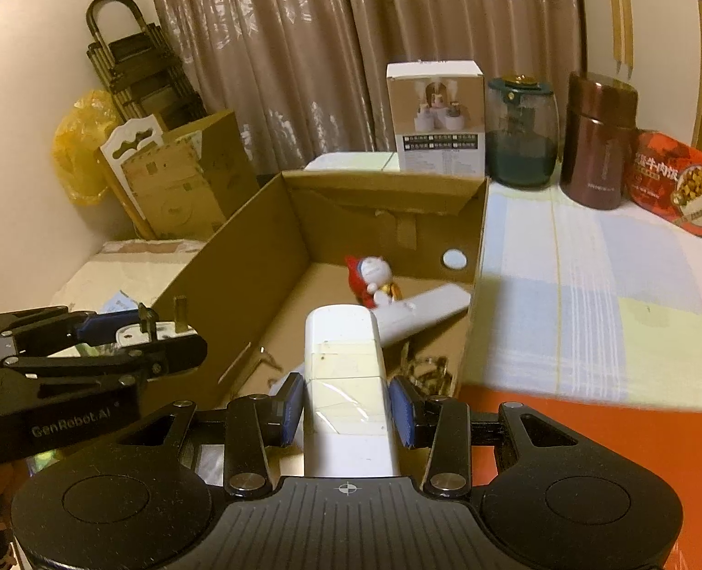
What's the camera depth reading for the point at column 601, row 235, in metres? Roughly 0.373 m.
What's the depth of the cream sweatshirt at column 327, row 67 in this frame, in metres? I can't find the cream sweatshirt in this picture.
